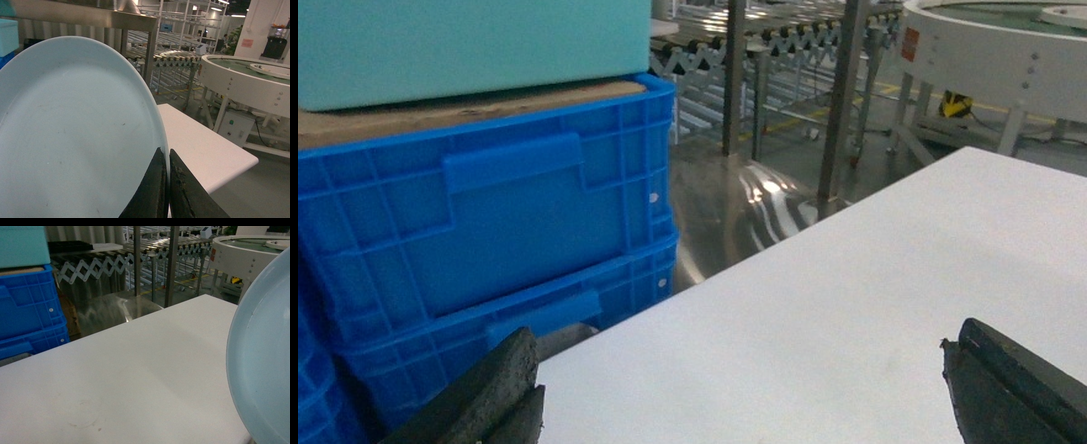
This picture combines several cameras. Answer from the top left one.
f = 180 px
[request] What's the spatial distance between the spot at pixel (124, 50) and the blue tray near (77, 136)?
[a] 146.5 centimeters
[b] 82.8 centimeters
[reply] [a]
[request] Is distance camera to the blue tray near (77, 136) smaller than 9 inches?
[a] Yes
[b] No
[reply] [a]
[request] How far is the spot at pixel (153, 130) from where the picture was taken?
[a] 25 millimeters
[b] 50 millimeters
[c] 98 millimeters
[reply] [c]
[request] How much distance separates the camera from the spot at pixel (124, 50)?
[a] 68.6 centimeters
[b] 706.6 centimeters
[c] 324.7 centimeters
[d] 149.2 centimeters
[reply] [d]
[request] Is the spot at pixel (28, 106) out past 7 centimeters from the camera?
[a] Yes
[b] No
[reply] [a]
